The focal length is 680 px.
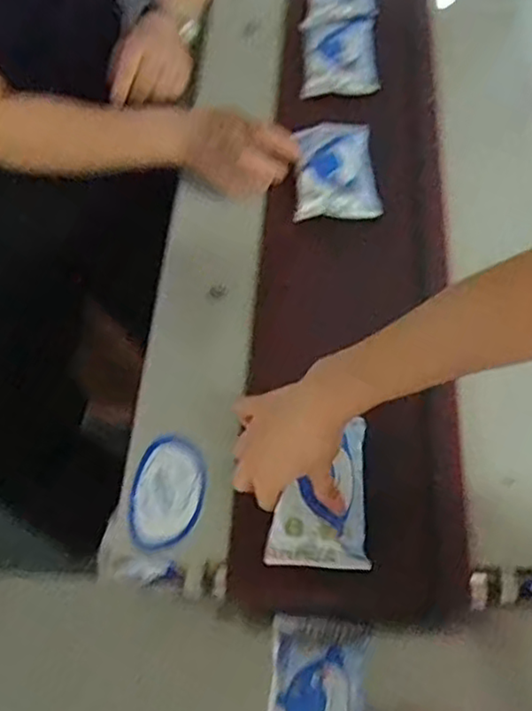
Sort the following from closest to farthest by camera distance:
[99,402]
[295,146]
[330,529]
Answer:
[330,529], [295,146], [99,402]

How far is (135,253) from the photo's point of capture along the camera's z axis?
1.04m

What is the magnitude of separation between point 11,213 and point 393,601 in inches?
29.17

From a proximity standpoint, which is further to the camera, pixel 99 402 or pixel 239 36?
pixel 99 402

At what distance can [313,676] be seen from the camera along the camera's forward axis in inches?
22.02

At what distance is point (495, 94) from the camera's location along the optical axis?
135.0 centimetres

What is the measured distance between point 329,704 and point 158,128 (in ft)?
1.89

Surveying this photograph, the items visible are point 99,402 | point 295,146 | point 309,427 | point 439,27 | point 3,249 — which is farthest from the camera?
point 439,27

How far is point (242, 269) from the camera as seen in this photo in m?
0.71

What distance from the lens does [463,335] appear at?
42.3 cm

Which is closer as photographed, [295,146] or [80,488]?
[295,146]

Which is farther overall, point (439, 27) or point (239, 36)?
point (439, 27)

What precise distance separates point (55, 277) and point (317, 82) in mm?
484

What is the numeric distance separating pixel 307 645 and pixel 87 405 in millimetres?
665

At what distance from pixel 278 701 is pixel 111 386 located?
672 millimetres

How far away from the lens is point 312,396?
18.87 inches

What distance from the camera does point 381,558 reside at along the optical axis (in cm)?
67.2

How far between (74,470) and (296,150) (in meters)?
0.69

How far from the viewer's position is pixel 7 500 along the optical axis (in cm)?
113.1

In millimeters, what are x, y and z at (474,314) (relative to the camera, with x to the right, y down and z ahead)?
(130, -26, 413)

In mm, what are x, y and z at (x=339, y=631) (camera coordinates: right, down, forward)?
(66, 248, 601)

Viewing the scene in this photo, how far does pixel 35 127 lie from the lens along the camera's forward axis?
75.8 cm

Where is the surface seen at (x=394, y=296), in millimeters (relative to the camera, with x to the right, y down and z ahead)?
(137, -63, 715)
